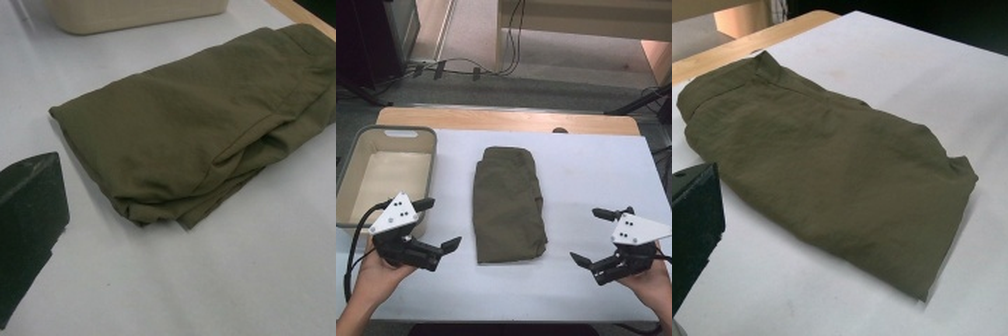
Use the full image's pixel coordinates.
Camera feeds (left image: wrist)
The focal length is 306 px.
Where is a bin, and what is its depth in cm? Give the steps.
Pixel: (131, 14)
Edge pixels: (52, 17), (198, 17)
Span in pixels = 198 − 52 = 146 px
Physical span ≈ 19.0 cm
Depth = focal length × physical span ÷ span in pixels = 306 × 19.0 ÷ 146 = 39.8 cm
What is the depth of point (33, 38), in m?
0.35
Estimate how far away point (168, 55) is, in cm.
36.6
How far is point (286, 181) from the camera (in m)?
0.27
